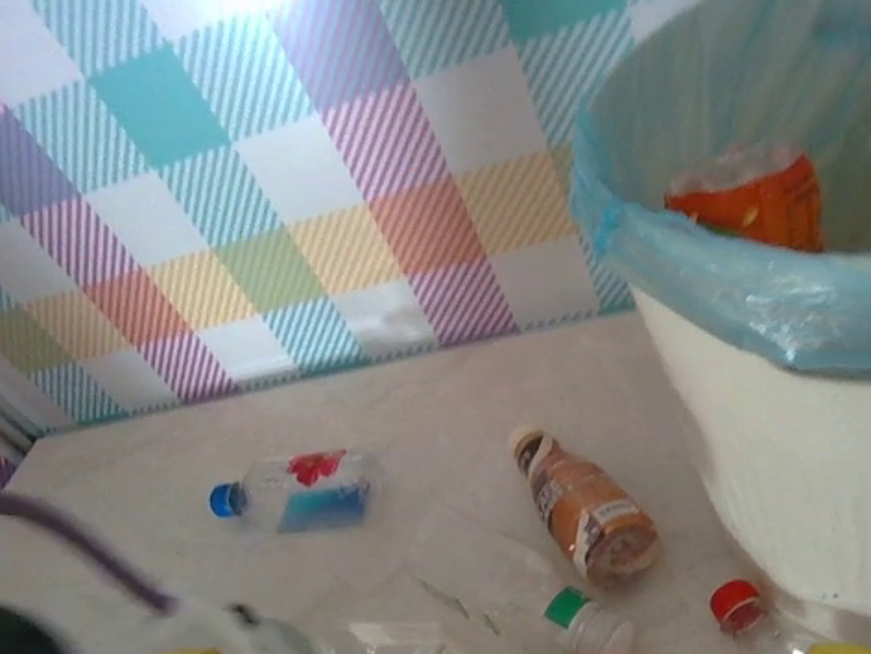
Of the cap at x=737, y=592 or the orange bottle at x=596, y=523, which would a right-moving sweep hit last?
Options: the orange bottle | the cap
Answer: the cap
Which side of the orange bottle at x=596, y=523, right or left in the camera view, faces away from the cap at x=737, y=592?
Options: right | left
Answer: left
